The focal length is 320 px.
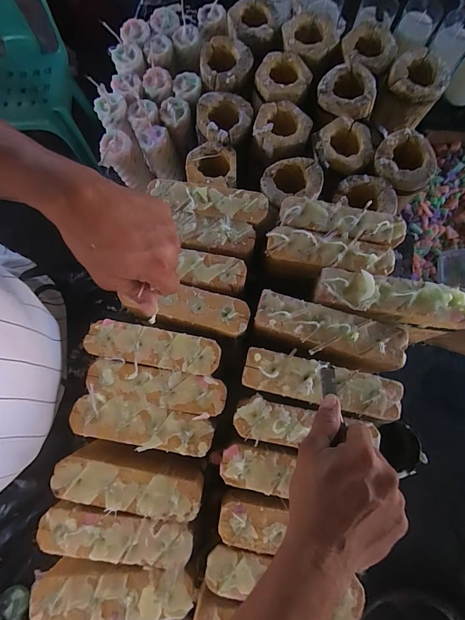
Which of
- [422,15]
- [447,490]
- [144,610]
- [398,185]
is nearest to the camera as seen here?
[144,610]

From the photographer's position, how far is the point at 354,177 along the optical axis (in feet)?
1.63

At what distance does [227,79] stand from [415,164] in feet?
1.11

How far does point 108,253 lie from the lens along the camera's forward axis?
26.5cm

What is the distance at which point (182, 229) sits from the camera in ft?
1.39

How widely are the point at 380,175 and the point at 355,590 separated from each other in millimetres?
541

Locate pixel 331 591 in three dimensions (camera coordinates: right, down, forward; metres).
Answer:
(0.076, 0.217, 0.244)

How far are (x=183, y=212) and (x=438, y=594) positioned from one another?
1564mm

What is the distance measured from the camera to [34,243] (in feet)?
1.83

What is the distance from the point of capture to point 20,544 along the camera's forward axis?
52.4cm

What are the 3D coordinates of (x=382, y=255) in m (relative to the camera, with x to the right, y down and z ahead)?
(0.194, -0.070, 0.410)

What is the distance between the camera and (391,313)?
395 millimetres

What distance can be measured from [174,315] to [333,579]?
0.29m

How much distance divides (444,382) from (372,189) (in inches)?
48.07

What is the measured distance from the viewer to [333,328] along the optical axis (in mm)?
387

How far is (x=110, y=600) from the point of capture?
1.082 feet

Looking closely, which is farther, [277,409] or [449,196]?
[449,196]

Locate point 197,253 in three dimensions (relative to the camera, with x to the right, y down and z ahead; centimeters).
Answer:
(-4.5, -7.4, 41.3)

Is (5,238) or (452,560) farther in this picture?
(452,560)

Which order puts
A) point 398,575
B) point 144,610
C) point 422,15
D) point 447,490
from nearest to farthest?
point 144,610, point 422,15, point 398,575, point 447,490

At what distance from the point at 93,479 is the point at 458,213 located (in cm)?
88.6

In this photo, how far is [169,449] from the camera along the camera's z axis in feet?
1.18

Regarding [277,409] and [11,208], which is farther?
[11,208]
